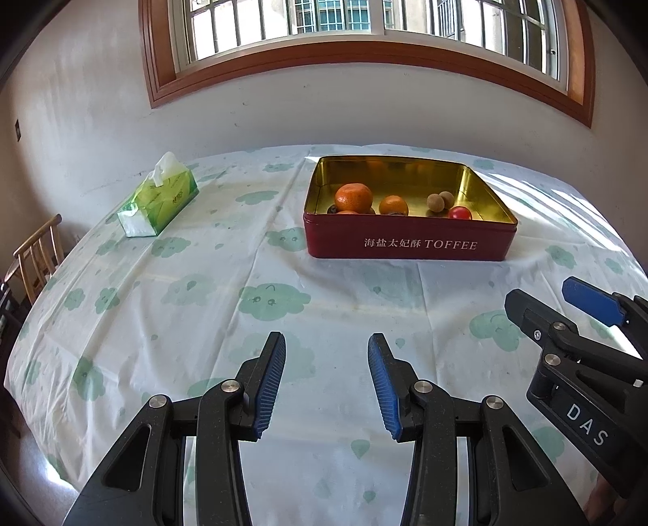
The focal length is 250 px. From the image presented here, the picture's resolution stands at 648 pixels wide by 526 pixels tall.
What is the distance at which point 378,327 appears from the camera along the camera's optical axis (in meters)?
0.193

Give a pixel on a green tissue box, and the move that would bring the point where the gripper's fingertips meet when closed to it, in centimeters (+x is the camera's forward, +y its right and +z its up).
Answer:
[158, 200], offset (18.5, -26.2, 14.9)

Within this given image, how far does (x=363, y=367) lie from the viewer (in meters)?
0.170

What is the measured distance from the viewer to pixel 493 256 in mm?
234

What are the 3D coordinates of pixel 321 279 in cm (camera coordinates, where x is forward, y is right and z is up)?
(23.6, -0.4, -0.6)

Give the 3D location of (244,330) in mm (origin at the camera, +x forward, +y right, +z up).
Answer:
(199, -69, -48)

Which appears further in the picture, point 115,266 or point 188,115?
point 188,115

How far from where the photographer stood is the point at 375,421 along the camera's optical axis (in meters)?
0.141

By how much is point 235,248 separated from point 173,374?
6.35 inches

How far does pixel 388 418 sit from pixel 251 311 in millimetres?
165

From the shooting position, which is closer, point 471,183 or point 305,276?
point 305,276

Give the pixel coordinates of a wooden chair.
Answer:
[36, 254]

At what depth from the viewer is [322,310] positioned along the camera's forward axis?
20.9cm

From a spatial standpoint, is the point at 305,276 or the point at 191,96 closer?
the point at 305,276

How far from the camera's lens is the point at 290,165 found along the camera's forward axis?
0.459m

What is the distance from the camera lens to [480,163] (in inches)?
17.98

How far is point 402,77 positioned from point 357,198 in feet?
1.730

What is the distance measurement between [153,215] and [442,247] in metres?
0.392

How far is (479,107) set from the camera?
485mm

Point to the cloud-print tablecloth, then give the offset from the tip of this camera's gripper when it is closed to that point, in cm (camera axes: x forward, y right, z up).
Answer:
(203, 308), offset (8.8, -11.7, 0.1)
